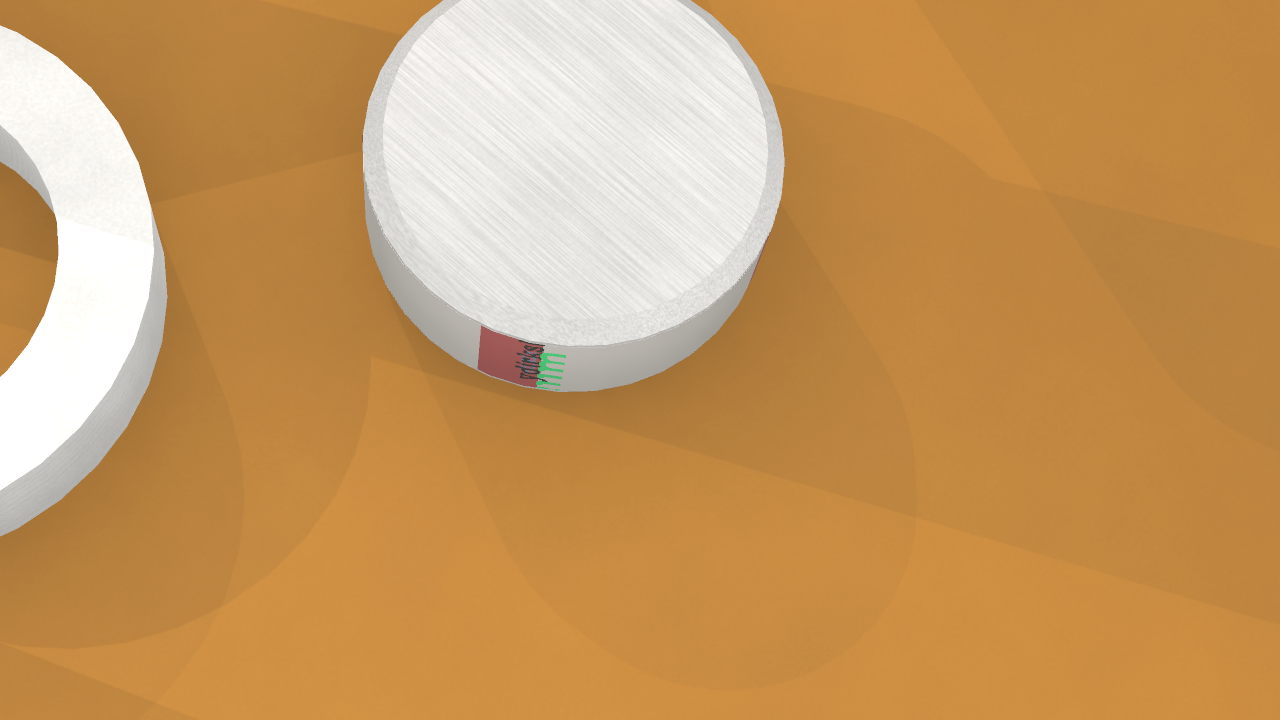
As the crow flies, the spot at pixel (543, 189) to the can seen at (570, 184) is 5 mm.
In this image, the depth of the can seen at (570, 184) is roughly 415 mm.
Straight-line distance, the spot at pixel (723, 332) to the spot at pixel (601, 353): 42 mm.
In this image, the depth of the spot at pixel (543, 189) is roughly 414 mm.
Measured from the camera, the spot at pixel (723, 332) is 445 mm away.
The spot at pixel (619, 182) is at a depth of 416 mm.
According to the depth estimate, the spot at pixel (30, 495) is 406 mm from the camera.
